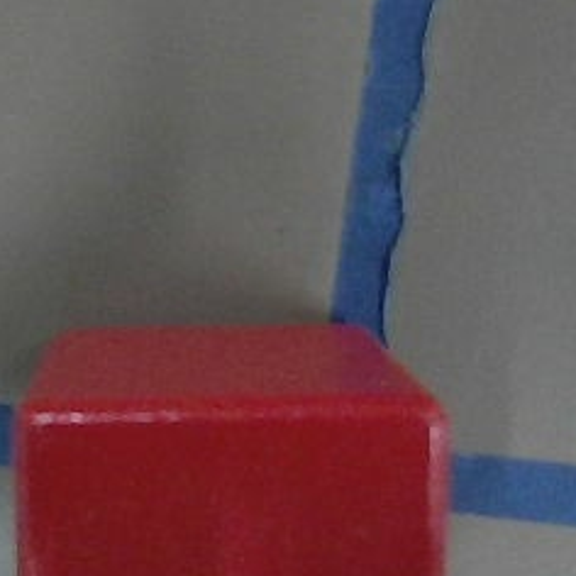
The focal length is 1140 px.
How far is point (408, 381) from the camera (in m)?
0.137
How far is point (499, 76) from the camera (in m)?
0.171
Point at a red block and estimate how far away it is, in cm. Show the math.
Location: (230, 489)
Opposite edges: (20, 565), (442, 565)
Span in the image = 442 - 20 = 422 px
Actual span ≈ 4.8 cm
Distance from the camera = focal length · actual span / span in the image = 1140 · 4.8 / 422 = 13.0 cm
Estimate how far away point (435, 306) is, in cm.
17.5
